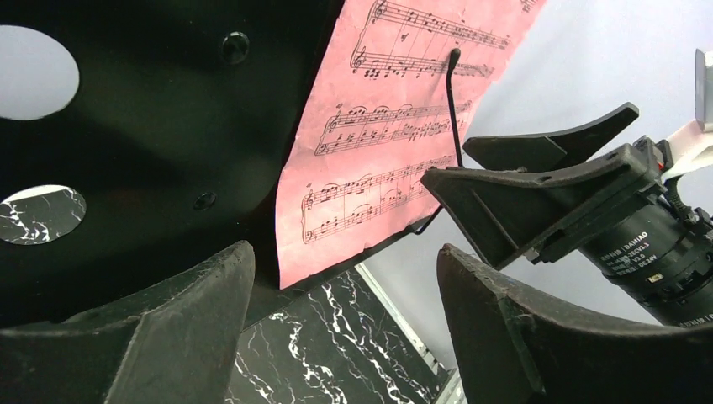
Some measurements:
How much distance separates the camera from the spot at (193, 100)?
Answer: approximately 11.6 centimetres
Check whether the spot at (469, 208) lies at a greater depth than the spot at (315, 322). True or false?
Answer: false
Less than 5 centimetres from the camera: is that where the spot at (519, 285) is? True or false?
Answer: false
